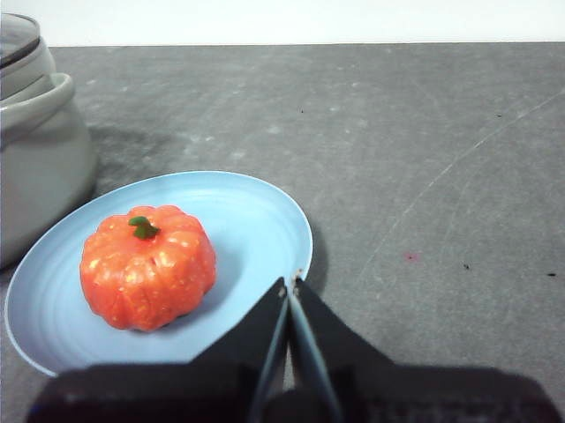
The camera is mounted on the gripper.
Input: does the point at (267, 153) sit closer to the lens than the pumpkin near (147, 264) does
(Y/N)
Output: N
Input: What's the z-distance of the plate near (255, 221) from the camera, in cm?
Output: Approximately 32 centimetres
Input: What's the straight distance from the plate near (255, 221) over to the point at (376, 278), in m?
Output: Approximately 0.11 metres
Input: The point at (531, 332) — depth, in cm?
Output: Approximately 23 centimetres
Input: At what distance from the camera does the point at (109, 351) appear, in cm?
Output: Approximately 24 centimetres
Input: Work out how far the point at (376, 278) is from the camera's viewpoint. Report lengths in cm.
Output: Approximately 27 centimetres
